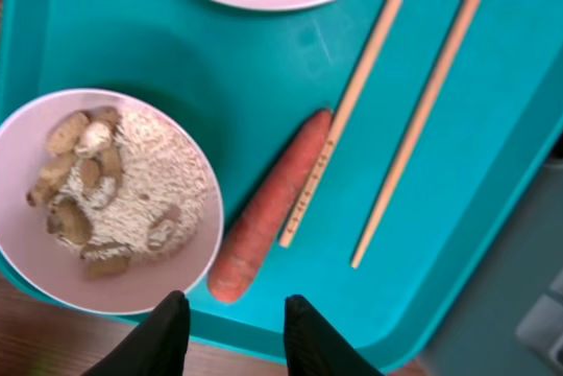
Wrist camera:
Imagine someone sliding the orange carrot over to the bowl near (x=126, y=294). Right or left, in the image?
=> left
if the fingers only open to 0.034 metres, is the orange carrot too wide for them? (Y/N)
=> N.
